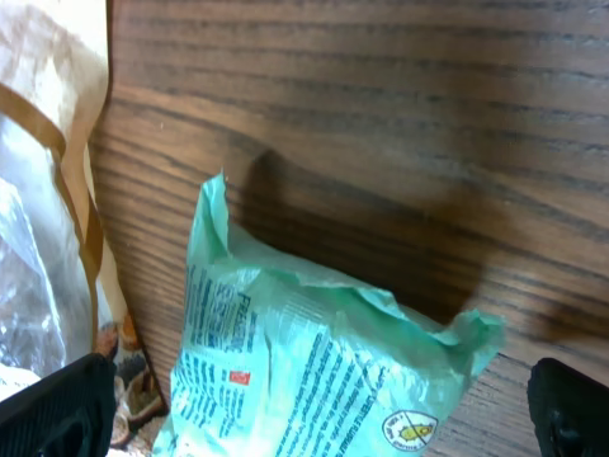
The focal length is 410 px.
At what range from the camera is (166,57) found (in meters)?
0.118

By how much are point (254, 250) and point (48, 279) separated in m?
0.071

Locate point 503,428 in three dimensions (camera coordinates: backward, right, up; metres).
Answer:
(-0.113, 0.057, -0.057)

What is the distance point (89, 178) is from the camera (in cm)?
14.1

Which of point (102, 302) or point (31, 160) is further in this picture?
point (102, 302)

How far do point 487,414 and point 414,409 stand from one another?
4.3cm

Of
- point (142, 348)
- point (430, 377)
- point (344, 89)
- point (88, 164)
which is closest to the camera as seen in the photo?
point (430, 377)

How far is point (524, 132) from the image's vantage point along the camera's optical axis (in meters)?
0.089

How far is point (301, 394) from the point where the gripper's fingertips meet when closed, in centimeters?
0.9

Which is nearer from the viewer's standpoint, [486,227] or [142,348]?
[486,227]

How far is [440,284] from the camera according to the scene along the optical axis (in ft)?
0.352

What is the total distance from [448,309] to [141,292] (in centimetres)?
10.6

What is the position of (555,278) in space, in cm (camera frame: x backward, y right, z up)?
(-9.5, 6.1, -1.2)

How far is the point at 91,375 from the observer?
8.9 centimetres

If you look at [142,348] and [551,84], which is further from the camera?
[142,348]

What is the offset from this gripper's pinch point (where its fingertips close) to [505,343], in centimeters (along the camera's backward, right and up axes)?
(-1.0, 4.7, 0.4)

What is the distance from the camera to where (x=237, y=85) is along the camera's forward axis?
11.2 cm

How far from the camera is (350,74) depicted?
0.100 metres

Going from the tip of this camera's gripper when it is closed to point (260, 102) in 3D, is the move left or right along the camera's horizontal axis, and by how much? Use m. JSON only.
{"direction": "left", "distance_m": 0.018}

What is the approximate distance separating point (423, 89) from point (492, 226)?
0.122ft

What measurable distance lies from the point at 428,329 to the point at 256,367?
0.136 ft

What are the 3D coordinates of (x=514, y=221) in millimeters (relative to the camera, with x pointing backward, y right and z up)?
(-95, 51, 2)

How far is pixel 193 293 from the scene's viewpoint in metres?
0.104

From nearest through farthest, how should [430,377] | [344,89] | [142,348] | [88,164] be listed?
[430,377]
[344,89]
[88,164]
[142,348]

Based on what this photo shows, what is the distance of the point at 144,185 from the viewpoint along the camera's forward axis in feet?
0.444

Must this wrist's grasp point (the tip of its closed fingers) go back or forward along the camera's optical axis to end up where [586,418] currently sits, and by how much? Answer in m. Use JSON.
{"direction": "back", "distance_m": 0.023}

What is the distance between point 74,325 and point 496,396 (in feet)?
0.422
